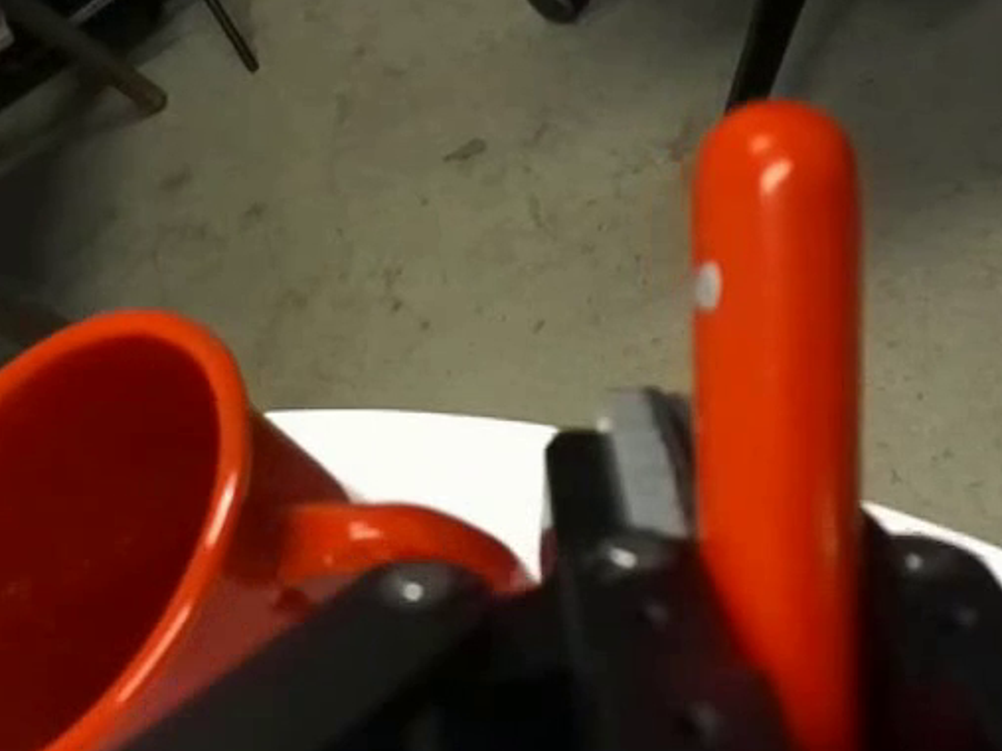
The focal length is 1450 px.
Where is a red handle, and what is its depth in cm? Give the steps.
Pixel: (771, 200)
Edges: (697, 458), (857, 457)
Size in pixels = sqrt((857 - 697)^2 + (458 - 457)^2) = 160 px
Physical size: about 1.3 cm
Distance = focal length * physical size / size in pixels = 1450 * 1.3 / 160 = 11.8 cm
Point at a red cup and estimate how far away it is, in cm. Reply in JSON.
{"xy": [113, 536], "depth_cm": 28.6}
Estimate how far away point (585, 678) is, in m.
0.11
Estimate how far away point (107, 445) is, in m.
0.28
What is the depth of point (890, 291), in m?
1.20
